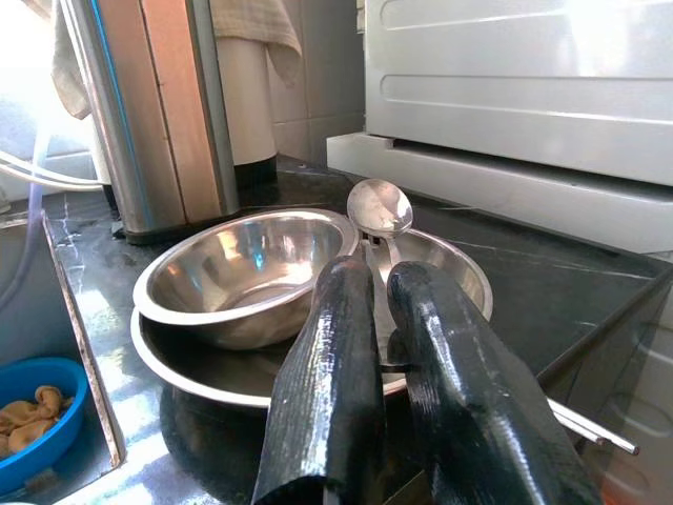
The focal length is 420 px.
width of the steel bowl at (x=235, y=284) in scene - 10.8 cm
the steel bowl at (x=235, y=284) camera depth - 25.0 cm
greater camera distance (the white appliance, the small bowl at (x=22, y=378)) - the small bowl
